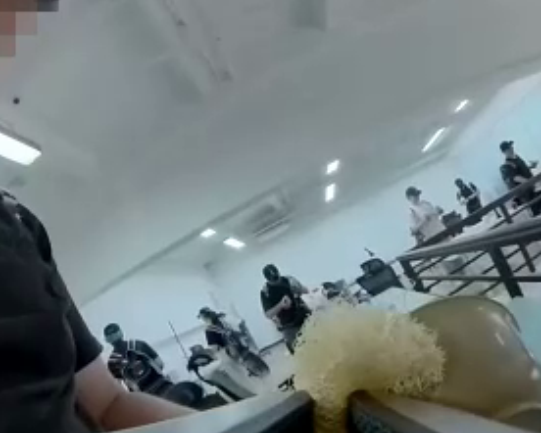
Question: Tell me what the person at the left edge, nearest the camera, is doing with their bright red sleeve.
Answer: The sleeve is black, not red.

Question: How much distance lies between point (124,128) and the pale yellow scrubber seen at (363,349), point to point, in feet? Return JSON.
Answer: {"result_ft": 11.6}

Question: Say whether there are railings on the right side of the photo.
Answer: Yes, dark railings.

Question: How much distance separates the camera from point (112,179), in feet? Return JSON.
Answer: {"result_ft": 10.3}

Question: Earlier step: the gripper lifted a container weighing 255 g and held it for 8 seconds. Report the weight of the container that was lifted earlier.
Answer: 255 g

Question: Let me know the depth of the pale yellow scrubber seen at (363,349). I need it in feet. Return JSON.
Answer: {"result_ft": 0.3}

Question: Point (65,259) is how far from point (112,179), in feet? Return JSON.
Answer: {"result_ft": 3.5}

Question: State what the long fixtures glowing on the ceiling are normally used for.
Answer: Lighting the room.

